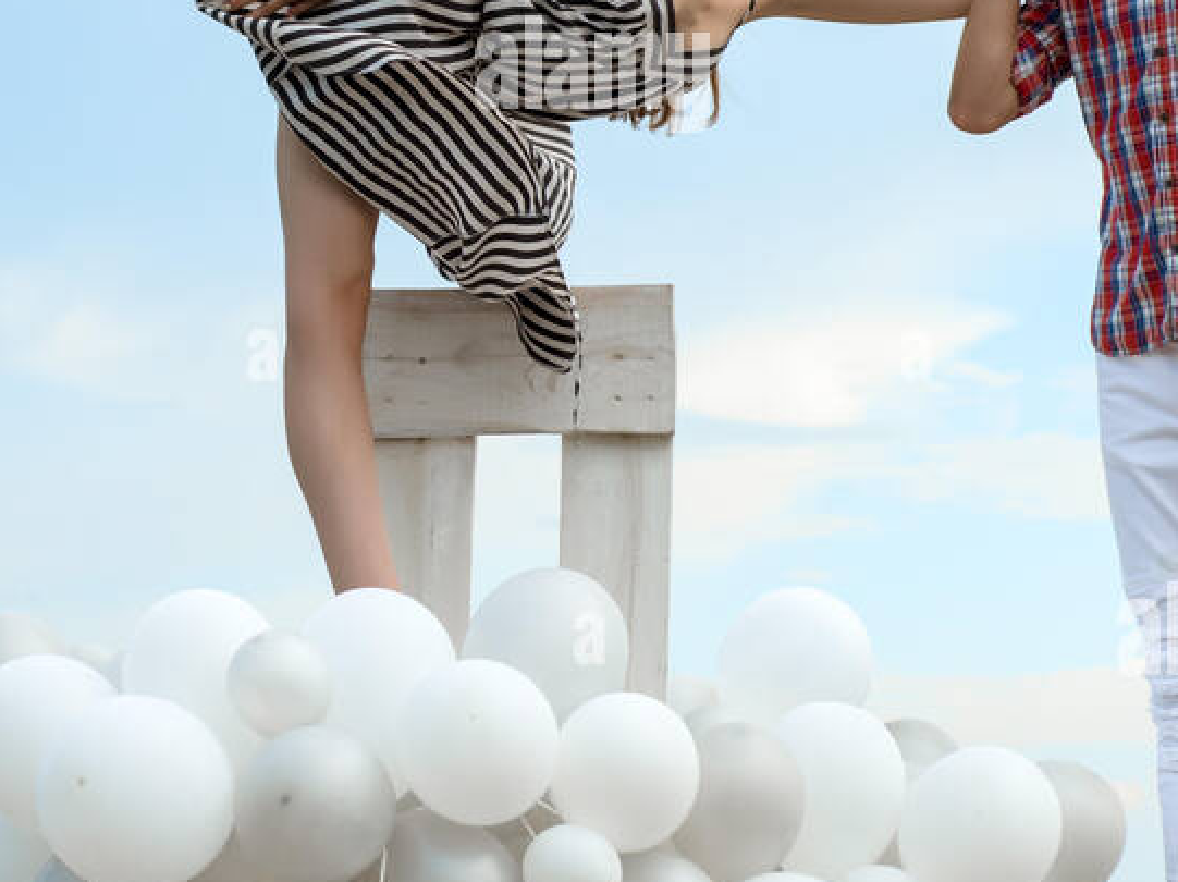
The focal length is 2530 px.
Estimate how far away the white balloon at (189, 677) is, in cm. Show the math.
Edges: (232, 594), (232, 763)
Real size: about 24.2 cm
Size in pixels = 763 - 594 = 169 px
Distance = focal length * real size / size in pixels = 2530 * 24.2 / 169 = 362.3 cm
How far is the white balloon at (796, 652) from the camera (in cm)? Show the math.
Edges: (719, 656), (874, 656)
Real size: about 23.5 cm
Size in pixels = 874 - 719 = 155 px
Distance = focal length * real size / size in pixels = 2530 * 23.5 / 155 = 383.6 cm
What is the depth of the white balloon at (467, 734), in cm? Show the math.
Edges: (477, 659), (477, 827)
Real size: about 21.9 cm
Size in pixels = 827 - 659 = 168 px
Distance = focal length * real size / size in pixels = 2530 * 21.9 / 168 = 329.8 cm
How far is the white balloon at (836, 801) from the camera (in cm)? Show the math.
Edges: (839, 702), (839, 879)
Real size: about 25.1 cm
Size in pixels = 879 - 702 = 177 px
Distance = focal length * real size / size in pixels = 2530 * 25.1 / 177 = 358.8 cm
